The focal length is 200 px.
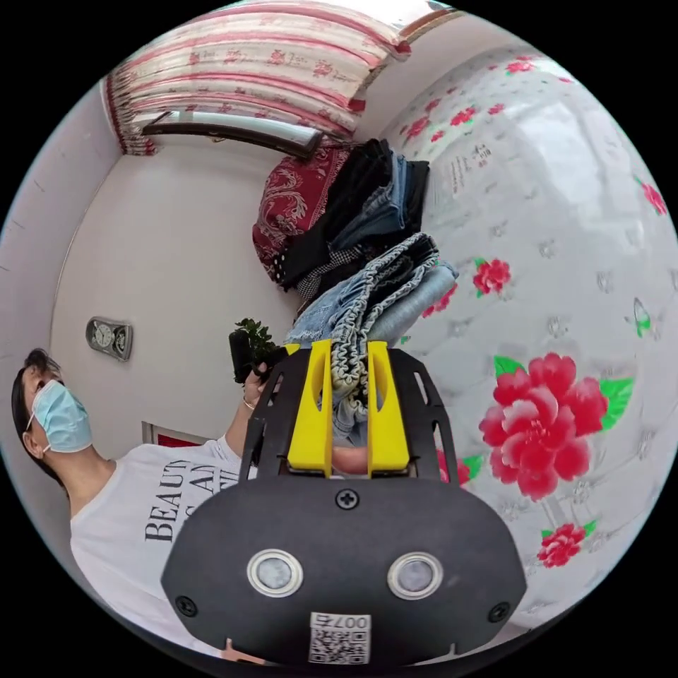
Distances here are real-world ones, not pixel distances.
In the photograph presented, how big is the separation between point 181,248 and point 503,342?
1.780 metres

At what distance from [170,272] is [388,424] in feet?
5.476

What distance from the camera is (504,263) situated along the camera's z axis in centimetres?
26.2

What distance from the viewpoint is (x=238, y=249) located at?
1.276 metres

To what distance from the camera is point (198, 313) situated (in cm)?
118.4

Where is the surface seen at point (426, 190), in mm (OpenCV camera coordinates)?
(263, -496, 480)

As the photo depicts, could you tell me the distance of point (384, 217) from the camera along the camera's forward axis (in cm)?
46.3

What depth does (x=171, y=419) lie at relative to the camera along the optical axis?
3.660 feet

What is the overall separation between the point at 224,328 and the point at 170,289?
20.05 inches

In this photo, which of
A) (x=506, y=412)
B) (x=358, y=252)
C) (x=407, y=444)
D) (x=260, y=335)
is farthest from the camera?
(x=260, y=335)

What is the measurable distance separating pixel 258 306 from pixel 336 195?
1084mm

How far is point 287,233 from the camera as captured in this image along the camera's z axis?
994 millimetres

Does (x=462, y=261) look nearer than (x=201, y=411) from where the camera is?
Yes

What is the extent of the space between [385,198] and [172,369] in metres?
1.591

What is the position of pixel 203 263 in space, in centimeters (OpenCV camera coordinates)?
(-100.9, -61.2, 116.0)

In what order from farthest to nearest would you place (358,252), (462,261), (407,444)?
(358,252), (462,261), (407,444)

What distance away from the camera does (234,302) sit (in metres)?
1.313

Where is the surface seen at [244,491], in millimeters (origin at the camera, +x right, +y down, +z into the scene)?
(-28, 42, 45)

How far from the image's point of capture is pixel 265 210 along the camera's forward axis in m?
0.931

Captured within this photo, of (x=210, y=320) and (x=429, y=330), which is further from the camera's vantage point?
(x=210, y=320)

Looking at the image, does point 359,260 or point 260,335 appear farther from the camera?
point 260,335

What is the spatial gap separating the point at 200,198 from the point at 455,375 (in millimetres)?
1914

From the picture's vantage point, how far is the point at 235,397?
1369 millimetres
